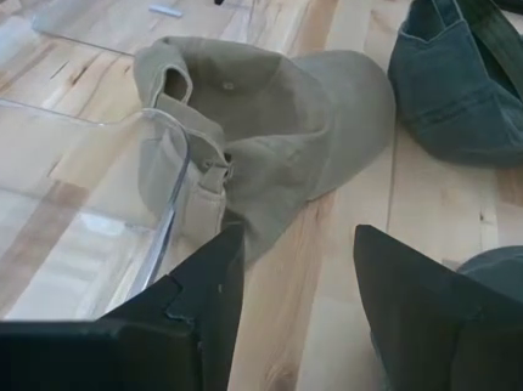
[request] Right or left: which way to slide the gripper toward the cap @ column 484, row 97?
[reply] right
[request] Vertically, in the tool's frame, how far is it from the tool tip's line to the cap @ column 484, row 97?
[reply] up by 0.4 in
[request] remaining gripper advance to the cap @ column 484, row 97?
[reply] 8.3 in
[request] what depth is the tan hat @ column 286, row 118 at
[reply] 12.4 in
